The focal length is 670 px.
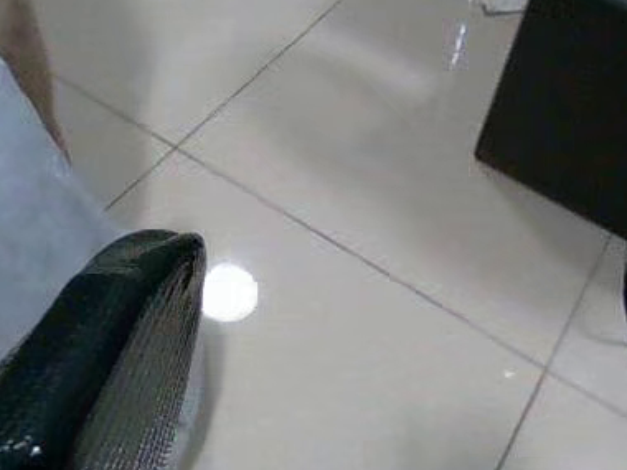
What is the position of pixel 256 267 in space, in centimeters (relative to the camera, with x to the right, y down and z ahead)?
(-6.8, 4.0, 83.0)

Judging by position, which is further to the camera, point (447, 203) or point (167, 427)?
point (447, 203)

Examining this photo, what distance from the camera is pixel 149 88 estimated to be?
0.986 m

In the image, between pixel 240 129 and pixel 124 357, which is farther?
pixel 240 129

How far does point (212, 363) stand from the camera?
763 millimetres

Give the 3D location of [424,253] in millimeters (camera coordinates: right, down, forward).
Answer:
(140, 23, 844)

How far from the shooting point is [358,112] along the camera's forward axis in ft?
3.161

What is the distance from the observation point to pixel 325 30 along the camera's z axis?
3.468 feet

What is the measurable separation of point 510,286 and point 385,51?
0.429m

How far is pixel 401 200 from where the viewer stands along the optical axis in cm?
88.4

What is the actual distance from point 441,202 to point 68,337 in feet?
2.750

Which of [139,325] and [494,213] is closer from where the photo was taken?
[139,325]

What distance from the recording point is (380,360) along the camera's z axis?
2.519ft

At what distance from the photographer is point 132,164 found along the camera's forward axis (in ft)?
2.991

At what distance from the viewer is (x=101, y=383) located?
6.6 centimetres

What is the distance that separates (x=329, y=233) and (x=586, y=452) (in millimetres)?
386

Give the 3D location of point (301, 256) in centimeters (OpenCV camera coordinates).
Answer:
(-1.5, 2.7, 83.9)

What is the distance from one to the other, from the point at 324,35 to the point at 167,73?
0.817 ft

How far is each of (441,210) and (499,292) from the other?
13.3 centimetres

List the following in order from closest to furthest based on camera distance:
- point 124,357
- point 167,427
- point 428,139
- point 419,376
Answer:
point 124,357 → point 167,427 → point 419,376 → point 428,139

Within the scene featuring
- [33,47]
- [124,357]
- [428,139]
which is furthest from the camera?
[428,139]

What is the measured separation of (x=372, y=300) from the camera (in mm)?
809

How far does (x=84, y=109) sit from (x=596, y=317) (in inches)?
28.93
